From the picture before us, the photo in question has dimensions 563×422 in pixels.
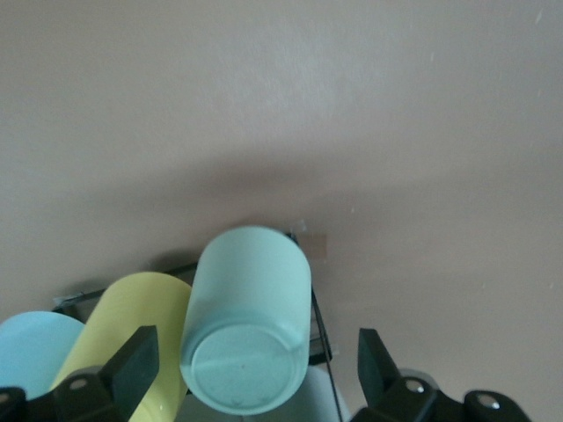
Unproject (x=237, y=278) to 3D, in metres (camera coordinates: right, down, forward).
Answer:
(-0.024, 0.034, 0.173)

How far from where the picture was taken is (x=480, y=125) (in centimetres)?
29.0

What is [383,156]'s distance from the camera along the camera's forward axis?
29.2cm

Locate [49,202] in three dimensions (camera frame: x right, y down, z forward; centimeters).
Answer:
(-20.0, -0.8, 28.8)

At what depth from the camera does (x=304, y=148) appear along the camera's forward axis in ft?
0.943

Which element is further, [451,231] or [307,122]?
[451,231]

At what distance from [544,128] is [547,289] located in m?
0.158

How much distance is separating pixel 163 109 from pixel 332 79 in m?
0.139

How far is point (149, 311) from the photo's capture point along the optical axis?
0.190 metres

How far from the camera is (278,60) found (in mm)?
270

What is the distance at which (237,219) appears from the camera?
29.9 centimetres

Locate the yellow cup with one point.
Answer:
(132,329)

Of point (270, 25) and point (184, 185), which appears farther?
point (184, 185)

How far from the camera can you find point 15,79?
0.264 m

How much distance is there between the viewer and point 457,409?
0.101 metres

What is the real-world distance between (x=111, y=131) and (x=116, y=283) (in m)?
0.132

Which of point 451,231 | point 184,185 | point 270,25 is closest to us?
point 270,25

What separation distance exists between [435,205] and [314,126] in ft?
0.428

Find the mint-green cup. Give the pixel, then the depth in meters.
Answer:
[248,329], 0.154 meters
